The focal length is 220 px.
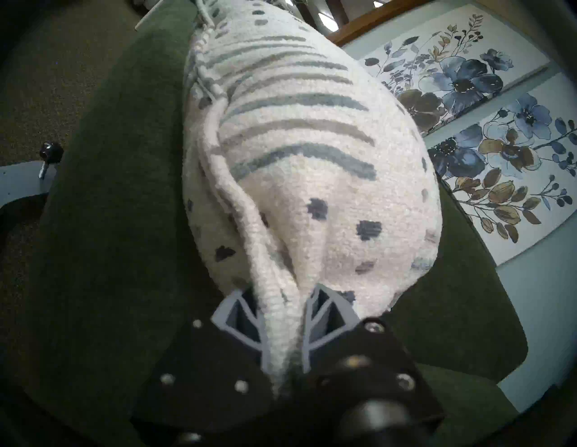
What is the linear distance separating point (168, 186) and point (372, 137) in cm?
18.0

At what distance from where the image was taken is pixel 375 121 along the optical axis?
119mm

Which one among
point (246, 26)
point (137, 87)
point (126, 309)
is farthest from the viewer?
point (137, 87)

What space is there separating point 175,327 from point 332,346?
4.90 inches

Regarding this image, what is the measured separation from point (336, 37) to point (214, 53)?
2.065 metres

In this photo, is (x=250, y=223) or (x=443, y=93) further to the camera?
(x=443, y=93)

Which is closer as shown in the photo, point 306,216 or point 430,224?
point 306,216

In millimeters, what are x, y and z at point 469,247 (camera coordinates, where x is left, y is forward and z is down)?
(-509, 540, 71)

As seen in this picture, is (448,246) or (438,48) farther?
(438,48)

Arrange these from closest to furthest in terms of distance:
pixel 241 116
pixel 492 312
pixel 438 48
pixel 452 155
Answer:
pixel 241 116 → pixel 492 312 → pixel 452 155 → pixel 438 48

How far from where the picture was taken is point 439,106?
1015 mm

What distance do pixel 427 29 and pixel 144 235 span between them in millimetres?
1979

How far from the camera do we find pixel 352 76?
12.8 cm

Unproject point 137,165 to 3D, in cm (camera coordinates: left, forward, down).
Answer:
(14.0, 19.5, -5.4)

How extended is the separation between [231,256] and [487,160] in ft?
3.983

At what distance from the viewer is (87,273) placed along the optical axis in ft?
0.436

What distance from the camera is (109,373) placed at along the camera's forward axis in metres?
0.109

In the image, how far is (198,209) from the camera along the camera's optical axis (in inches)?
4.87

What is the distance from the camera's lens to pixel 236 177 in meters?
0.104

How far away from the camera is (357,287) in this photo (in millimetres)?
108

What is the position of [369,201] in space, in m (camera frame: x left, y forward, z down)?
(-0.041, 0.106, -0.010)

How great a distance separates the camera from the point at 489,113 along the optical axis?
2.825 feet

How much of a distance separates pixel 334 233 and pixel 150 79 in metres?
0.344
